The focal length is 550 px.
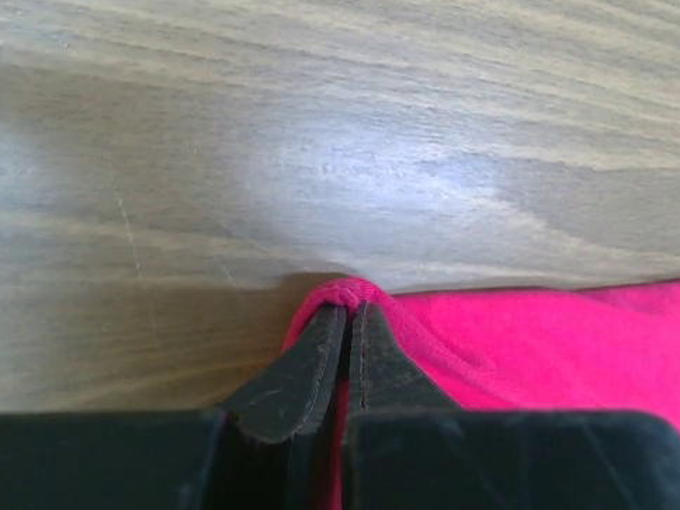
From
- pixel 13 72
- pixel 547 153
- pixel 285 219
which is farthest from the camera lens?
pixel 547 153

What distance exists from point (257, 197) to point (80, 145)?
0.04 meters

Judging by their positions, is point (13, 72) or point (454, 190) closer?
point (13, 72)

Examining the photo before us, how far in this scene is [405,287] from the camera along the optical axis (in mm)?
162

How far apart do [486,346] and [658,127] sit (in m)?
0.10

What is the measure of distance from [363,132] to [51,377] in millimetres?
97

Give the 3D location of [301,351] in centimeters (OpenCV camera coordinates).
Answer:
(-0.7, 1.9, 10.6)

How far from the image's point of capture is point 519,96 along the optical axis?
6.47 inches

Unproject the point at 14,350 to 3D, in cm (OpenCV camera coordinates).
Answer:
(-7.3, 2.1, 12.7)

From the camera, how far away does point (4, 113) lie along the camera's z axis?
11.8 cm

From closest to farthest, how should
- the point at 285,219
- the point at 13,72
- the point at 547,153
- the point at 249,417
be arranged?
the point at 249,417, the point at 13,72, the point at 285,219, the point at 547,153

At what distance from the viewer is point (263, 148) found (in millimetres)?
139

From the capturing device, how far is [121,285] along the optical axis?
133 mm

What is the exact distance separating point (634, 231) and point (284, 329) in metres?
0.13

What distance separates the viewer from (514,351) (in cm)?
17.9

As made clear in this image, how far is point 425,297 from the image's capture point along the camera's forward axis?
0.16 meters

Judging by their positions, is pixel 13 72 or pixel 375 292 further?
pixel 375 292

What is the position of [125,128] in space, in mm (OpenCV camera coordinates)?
(-48, -29, 127)

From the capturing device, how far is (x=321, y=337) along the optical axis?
11.4 centimetres

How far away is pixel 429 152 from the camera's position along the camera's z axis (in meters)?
0.16

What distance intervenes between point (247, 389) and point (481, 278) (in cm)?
10.3

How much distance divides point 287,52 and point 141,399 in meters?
0.09

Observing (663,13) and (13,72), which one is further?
(663,13)
